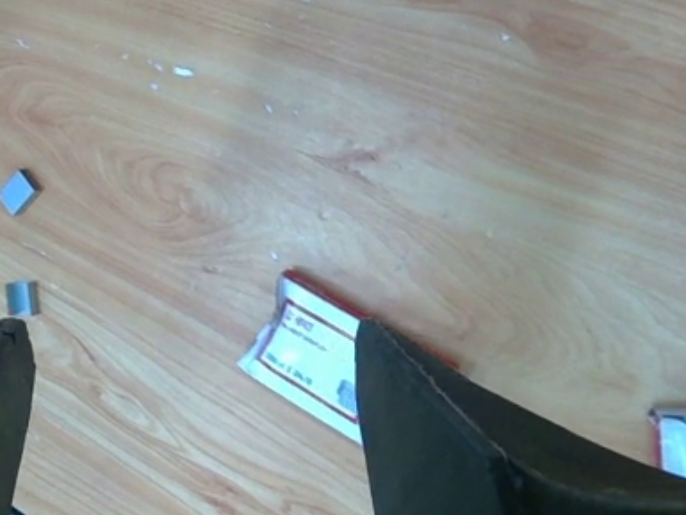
Operator: So how far away from us is point column 132, row 227 in this picture?
A. 30 centimetres
B. 61 centimetres
C. 7 centimetres
D. 15 centimetres
Robot: A.
Operator: Let me know the depth of point column 549, row 193.
A. 13 centimetres
B. 26 centimetres
Robot: B.
Operator: Of point column 179, row 503 and point column 608, row 211, which is a longer way from the camera?
A. point column 608, row 211
B. point column 179, row 503
Robot: B.
Operator: Give the depth of point column 604, row 369 relative to the camera.
A. 26 centimetres
B. 16 centimetres
C. 68 centimetres
D. 42 centimetres
Robot: A.
Operator: Which one's further back, point column 465, row 496 or point column 122, row 196?
A. point column 465, row 496
B. point column 122, row 196
Robot: B.
Operator: Judging from the image, how far is point column 604, row 369 from point column 465, row 496?
A. 11 centimetres
B. 30 centimetres
C. 18 centimetres
D. 7 centimetres
Robot: C.
Operator: How much is the distance from point column 179, row 503 to point column 608, row 211?
A. 19 centimetres
B. 4 centimetres
C. 41 centimetres
D. 9 centimetres
Robot: A.
